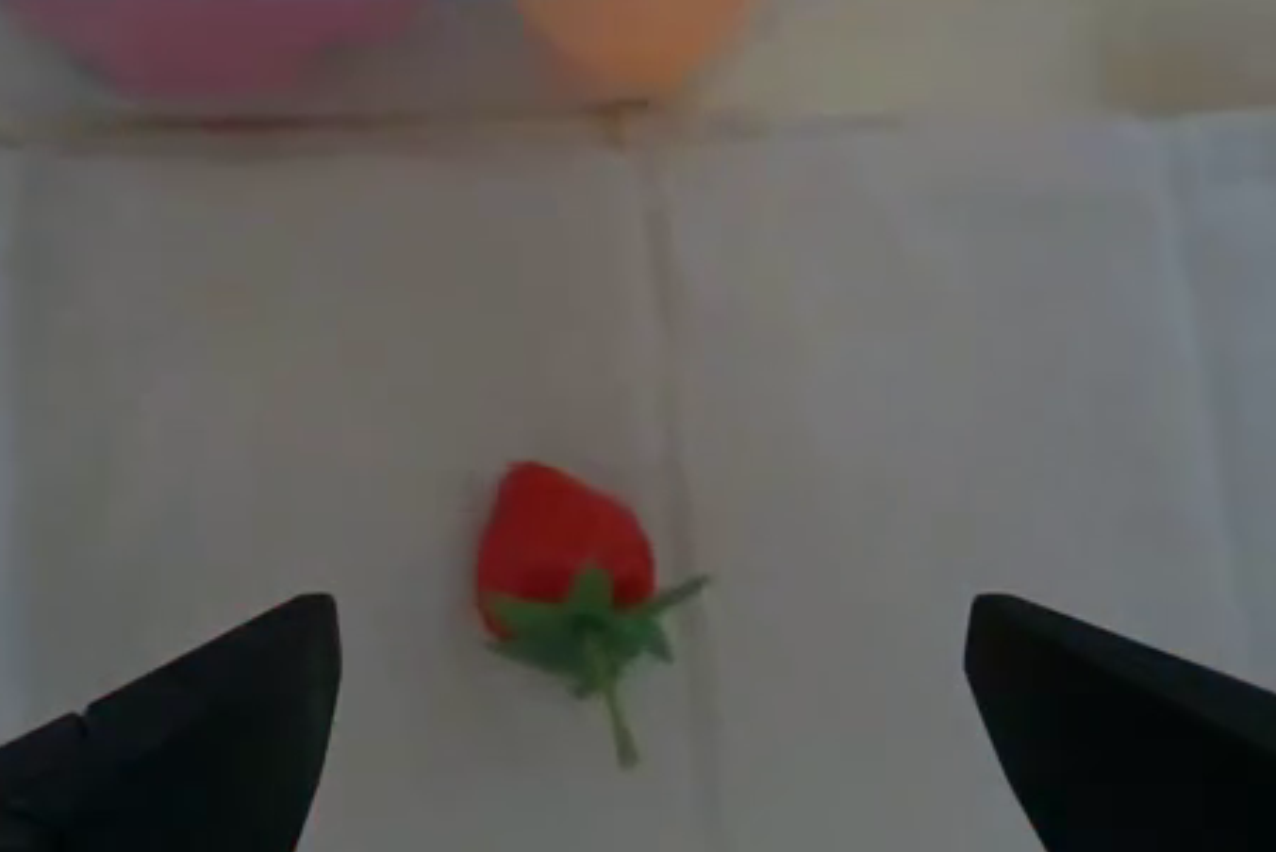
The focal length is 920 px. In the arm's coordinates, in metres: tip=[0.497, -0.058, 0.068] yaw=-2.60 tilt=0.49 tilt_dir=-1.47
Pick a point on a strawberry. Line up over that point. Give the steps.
Strawberry: at (567, 570)
Going straight down, the gripper lands at: (586, 625)
Offset right in the image ≈ -0.003 m
Offset up in the image ≈ 0.009 m
Image right, in the arm's axes = (cos(yaw), sin(yaw)) = (cos(-2.60), sin(-2.60)) = (-0.857, -0.516)
Image up, in the arm's axes = (-sin(yaw), cos(yaw)) = (0.516, -0.857)
Move = offset right × image right + offset up × image up = -0.003 × (-0.857, -0.516) + 0.009 × (0.516, -0.857) = (0.007, -0.006) m
Goal = tip + move = (0.497, -0.058) + (0.007, -0.006) = (0.504, -0.064) m
Length of the move = √(0.007² + (-0.006)²) = 0.009 m
Lined up already (within 0.02 m)? 0.009 < 0.02, so yes
